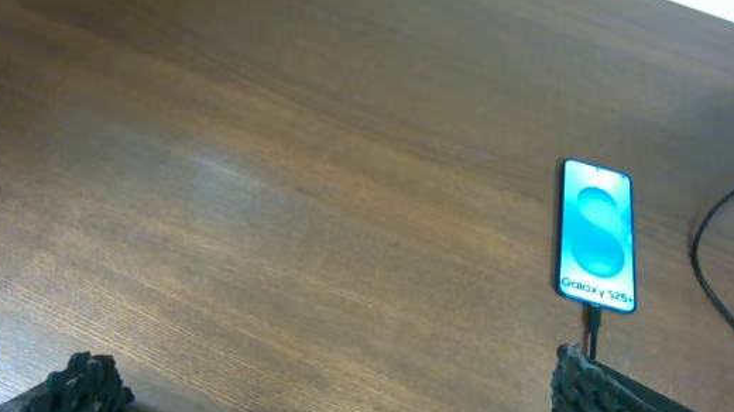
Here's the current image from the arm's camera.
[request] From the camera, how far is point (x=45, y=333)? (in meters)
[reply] 0.340
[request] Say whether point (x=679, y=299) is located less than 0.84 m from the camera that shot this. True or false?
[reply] true
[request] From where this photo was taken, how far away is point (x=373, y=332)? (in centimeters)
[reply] 38.9
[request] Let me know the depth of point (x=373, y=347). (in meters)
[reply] 0.382
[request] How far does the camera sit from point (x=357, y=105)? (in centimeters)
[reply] 49.9
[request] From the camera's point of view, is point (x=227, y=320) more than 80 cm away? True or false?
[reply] false
